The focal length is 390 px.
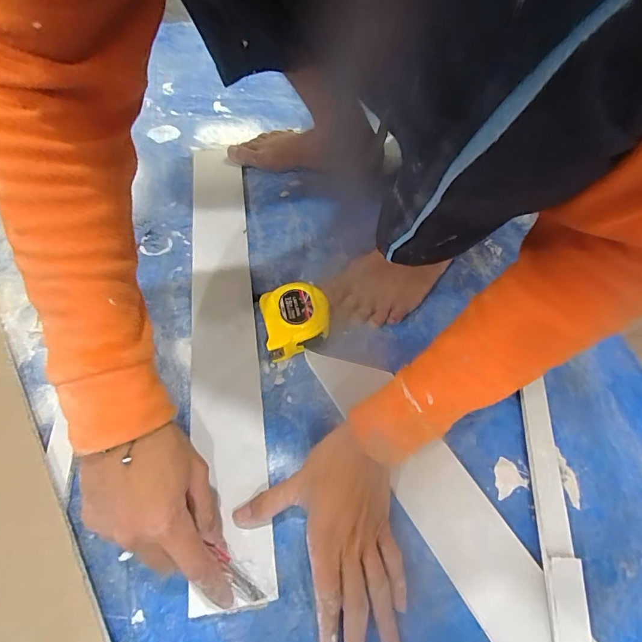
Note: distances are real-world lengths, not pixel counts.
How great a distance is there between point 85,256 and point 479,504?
0.395m

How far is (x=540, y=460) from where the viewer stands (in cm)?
38.5

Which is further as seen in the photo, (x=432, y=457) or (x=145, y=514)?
(x=432, y=457)

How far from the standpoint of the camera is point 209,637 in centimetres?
32.1

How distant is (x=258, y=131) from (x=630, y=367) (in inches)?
25.13

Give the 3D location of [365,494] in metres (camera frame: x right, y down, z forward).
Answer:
(0.038, 0.148, 0.337)

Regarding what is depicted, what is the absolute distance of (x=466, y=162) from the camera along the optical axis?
14.7 centimetres

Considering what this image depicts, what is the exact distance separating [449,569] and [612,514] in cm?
17.2

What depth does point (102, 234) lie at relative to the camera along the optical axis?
0.295 m

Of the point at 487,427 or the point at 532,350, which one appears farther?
the point at 487,427

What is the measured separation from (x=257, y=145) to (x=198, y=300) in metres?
0.302

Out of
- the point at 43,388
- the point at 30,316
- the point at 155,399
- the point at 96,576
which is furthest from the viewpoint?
the point at 30,316

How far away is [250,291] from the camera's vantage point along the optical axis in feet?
1.622

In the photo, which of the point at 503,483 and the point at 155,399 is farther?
the point at 503,483

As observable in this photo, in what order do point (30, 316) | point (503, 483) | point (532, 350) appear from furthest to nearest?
point (30, 316), point (503, 483), point (532, 350)

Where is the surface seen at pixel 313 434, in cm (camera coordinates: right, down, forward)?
(-0.7, 11.6, 40.4)

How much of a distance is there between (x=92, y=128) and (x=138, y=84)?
55 mm

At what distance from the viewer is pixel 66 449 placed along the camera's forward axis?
0.389 metres

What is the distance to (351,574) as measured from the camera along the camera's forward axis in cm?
31.9

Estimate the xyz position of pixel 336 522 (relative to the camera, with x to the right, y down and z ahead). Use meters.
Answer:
(0.013, 0.166, 0.326)

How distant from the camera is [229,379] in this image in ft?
1.413

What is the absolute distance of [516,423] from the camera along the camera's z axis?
1.355ft

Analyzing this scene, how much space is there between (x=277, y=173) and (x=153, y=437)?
17.62 inches
